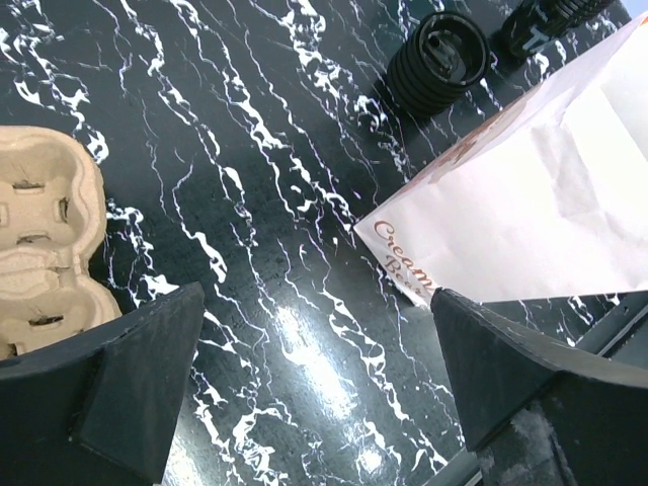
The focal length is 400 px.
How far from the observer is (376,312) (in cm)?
41.5

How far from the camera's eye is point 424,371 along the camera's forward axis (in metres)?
0.418

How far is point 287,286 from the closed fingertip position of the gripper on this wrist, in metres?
0.245

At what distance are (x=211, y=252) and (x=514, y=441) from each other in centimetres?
32.5

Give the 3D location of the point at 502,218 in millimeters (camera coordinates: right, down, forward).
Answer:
(117, -19, 260)

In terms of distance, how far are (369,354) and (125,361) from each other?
337 millimetres

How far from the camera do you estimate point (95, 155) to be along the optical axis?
0.360 metres

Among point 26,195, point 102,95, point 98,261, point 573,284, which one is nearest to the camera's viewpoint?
point 573,284

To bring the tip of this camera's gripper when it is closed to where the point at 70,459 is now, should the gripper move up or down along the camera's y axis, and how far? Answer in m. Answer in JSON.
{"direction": "down", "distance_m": 0.019}

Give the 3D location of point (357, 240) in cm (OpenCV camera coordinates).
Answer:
(3.5, -0.7, 42.5)

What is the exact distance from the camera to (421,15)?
0.525 meters

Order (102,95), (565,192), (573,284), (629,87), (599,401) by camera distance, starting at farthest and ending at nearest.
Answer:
(102,95), (573,284), (565,192), (629,87), (599,401)

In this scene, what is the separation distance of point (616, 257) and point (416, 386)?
0.820ft

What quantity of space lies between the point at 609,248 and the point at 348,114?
1.028 feet

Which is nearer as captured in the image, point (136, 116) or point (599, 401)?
point (599, 401)

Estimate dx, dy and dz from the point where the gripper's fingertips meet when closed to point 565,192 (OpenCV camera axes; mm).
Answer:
(134, -49, 66)

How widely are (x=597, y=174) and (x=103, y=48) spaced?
16.98 inches

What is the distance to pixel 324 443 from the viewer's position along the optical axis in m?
0.370

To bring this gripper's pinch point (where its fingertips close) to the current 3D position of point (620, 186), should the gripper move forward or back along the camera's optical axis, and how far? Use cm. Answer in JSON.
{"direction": "forward", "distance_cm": 4.2}

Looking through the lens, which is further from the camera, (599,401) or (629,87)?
(629,87)

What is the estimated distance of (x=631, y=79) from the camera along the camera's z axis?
0.607ft

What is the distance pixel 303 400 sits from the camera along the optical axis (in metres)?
0.373

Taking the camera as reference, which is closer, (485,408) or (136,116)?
(485,408)

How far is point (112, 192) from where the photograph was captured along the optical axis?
358mm

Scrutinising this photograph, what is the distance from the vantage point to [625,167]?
0.611 ft

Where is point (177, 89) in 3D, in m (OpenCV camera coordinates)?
(-0.150, -0.160, 0.398)

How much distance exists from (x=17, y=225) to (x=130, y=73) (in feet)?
0.595
